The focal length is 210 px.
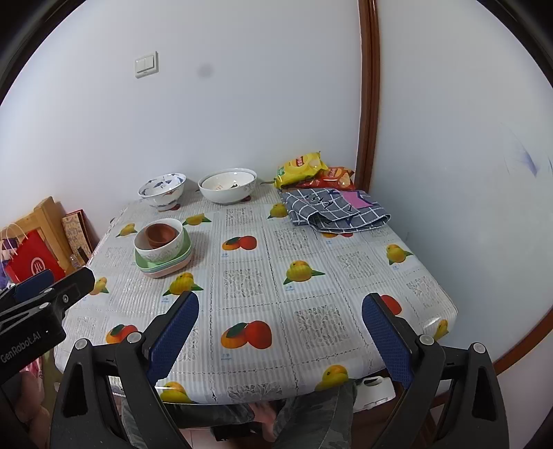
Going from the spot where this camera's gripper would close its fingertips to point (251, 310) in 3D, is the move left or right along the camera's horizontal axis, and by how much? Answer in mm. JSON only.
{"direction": "left", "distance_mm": 52}

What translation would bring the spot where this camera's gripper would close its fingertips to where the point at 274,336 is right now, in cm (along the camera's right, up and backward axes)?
(-1.2, -12.4, -18.6)

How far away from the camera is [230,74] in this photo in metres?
0.540

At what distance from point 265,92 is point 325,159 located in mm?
352

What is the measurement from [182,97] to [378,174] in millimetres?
772

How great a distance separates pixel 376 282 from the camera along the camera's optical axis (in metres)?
0.396

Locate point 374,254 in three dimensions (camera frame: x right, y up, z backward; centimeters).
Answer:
(21.9, -4.4, -46.3)

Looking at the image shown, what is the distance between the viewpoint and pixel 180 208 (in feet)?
2.116

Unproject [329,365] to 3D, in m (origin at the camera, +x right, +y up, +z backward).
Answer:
(0.073, -0.194, -0.272)

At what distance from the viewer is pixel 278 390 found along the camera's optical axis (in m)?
0.248

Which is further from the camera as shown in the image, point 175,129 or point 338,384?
point 175,129

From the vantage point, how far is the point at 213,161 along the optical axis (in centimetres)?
71.3

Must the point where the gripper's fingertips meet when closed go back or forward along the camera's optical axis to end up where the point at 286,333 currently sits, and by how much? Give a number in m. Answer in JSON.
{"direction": "forward", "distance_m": 0.189}

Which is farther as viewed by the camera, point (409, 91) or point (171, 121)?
point (171, 121)

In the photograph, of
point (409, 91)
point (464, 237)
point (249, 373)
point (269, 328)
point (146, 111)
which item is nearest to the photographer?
point (249, 373)

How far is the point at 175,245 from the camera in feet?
1.311

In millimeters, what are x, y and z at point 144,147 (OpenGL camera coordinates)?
(-498, 320, -614)

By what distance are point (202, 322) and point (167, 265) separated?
14.5cm

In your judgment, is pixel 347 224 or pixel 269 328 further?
pixel 347 224

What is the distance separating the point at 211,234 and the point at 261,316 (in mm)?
274

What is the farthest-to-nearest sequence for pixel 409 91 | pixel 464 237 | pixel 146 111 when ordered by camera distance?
pixel 146 111, pixel 409 91, pixel 464 237

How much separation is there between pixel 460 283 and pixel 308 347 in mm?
447

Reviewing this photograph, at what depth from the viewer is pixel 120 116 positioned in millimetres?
511

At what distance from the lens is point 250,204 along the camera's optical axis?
2.110ft

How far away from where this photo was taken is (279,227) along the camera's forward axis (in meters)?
0.549

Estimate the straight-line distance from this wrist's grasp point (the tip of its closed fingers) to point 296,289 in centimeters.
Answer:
27.0

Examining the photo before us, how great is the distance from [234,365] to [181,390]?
96 mm
